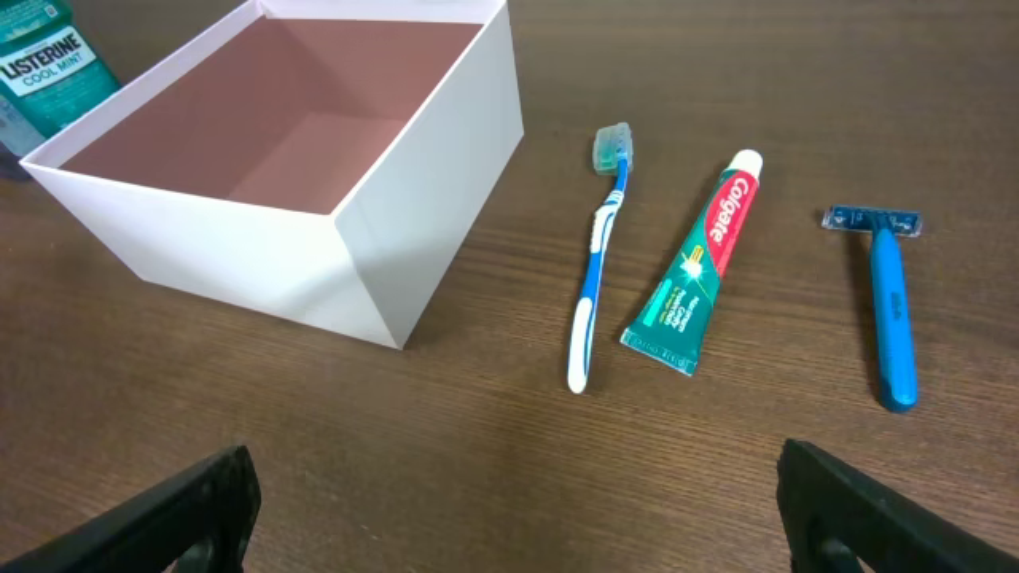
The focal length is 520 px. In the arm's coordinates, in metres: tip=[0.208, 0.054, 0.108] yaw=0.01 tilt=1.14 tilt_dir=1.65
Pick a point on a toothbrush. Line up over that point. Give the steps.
Toothbrush: pixel (613, 140)
Going straight down, the gripper lands: below the picture
Offset right in the picture: about 0.053 m
Offset up in the picture: about 0.247 m
Picture right, in the arm's axes = (cos(yaw), sin(yaw)) = (cos(0.01), sin(0.01)) = (1.000, 0.010)
Picture up, in the arm's axes = (-sin(yaw), cos(yaw)) = (-0.010, 1.000)
Move = offset right * picture right + offset up * picture up = 0.053 * (1.000, 0.010) + 0.247 * (-0.010, 1.000) = (0.051, 0.248) m
New position = tip + move = (0.208, 0.054) + (0.051, 0.248) = (0.259, 0.302) m
Distance to move = sqrt(0.051^2 + 0.248^2) = 0.253 m
Lined up already (within 0.02 m)? 0.253 >= 0.02, so no
